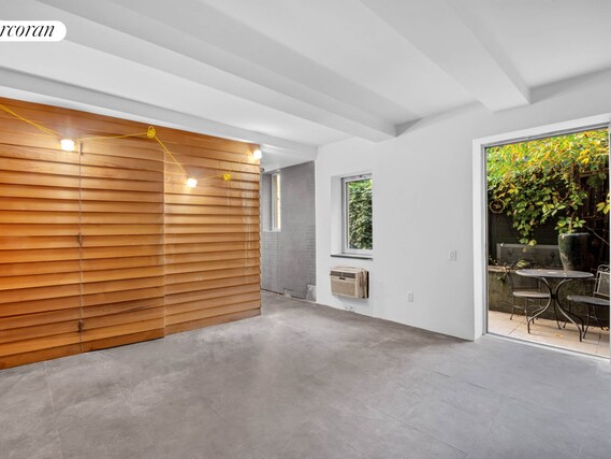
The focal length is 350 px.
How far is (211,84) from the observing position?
273 cm

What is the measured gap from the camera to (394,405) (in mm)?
2409

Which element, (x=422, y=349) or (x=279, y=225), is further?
(x=279, y=225)

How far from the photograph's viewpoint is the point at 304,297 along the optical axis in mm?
5964

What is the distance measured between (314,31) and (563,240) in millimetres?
4372

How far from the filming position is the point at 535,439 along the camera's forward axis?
6.72ft

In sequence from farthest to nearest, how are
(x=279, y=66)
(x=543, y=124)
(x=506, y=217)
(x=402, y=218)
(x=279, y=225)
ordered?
(x=279, y=225)
(x=506, y=217)
(x=402, y=218)
(x=543, y=124)
(x=279, y=66)

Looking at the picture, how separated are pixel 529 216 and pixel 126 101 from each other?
5533 mm

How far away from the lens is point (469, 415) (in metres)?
2.29

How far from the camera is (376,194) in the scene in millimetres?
4742

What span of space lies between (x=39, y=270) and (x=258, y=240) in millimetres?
2569

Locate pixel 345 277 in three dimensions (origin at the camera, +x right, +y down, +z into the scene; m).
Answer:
(0.56, 0.69, 4.98)

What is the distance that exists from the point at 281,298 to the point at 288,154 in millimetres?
2508

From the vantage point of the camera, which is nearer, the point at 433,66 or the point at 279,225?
the point at 433,66

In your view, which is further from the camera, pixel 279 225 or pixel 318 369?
pixel 279 225

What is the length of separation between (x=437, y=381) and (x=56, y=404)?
9.37ft

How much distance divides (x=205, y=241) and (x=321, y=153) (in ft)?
7.75

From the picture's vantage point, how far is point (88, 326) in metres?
3.43

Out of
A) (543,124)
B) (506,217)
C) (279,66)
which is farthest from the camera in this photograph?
(506,217)

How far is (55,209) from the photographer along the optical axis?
3.23 metres

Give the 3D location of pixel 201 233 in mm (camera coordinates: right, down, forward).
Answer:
(-1327, 55, 4341)

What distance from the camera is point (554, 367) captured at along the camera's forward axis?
10.1ft

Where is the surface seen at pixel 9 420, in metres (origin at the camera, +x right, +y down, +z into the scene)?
(-1.93, 1.25, 2.18)
